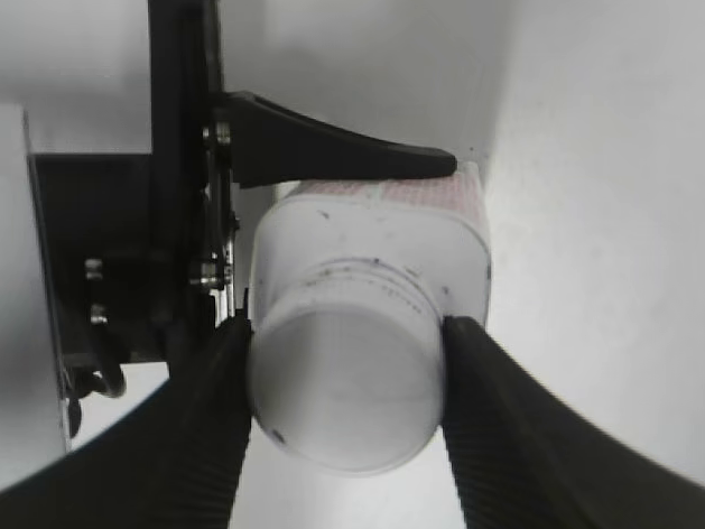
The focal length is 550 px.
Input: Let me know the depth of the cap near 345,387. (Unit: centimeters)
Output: 10.1 centimeters.
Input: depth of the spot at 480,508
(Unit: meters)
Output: 0.095 meters.
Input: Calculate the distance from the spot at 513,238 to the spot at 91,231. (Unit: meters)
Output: 0.147 meters.
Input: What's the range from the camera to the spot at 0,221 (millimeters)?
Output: 81 millimeters.
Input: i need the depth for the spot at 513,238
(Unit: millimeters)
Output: 211 millimeters.
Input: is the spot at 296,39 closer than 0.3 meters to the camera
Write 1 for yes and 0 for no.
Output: 1
